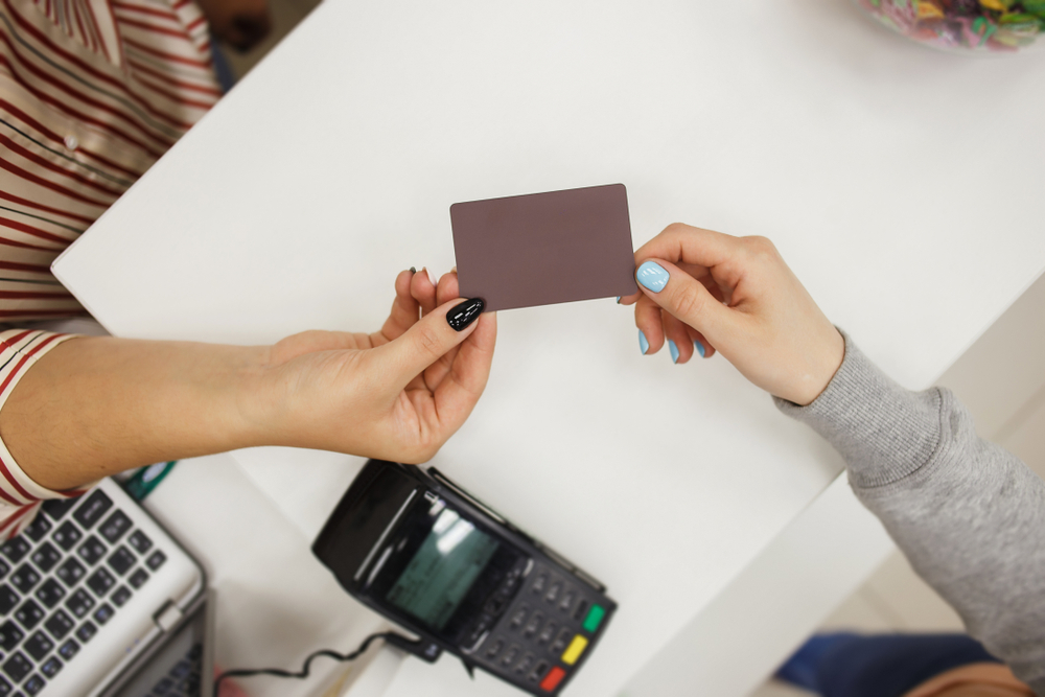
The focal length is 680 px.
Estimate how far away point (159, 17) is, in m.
0.49
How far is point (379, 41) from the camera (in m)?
0.38
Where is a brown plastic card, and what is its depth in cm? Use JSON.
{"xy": [544, 247], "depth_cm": 33.4}
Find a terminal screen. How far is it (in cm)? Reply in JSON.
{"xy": [442, 570], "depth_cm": 36.4}
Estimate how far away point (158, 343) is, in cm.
36.4
